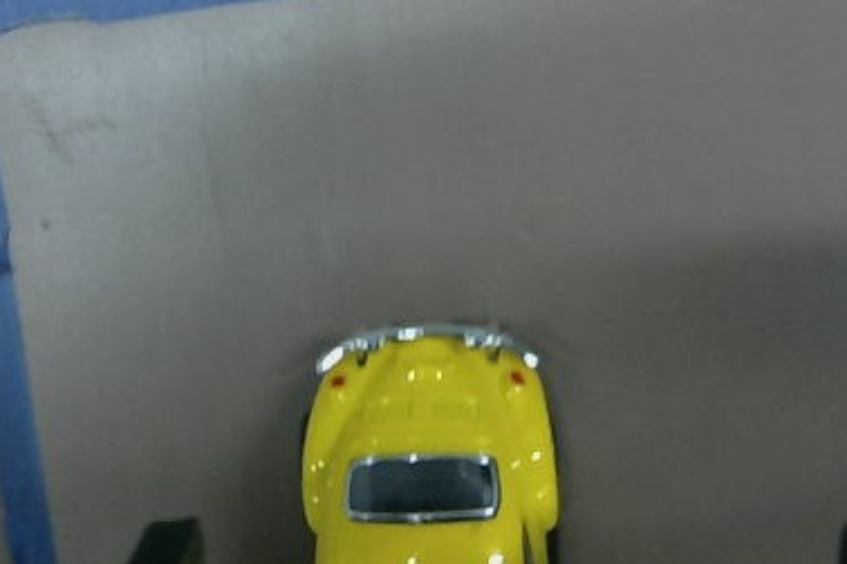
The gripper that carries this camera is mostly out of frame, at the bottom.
[request] how far forward must the claw go to be level with the car
(in inches)
[reply] The car lies ahead of the gripper tips, along the gripper axis, by 0.9 inches.
[request] Where does the car sit, left or right, with respect to the gripper?
[reply] For alignment with the car, the direction of travel is left.
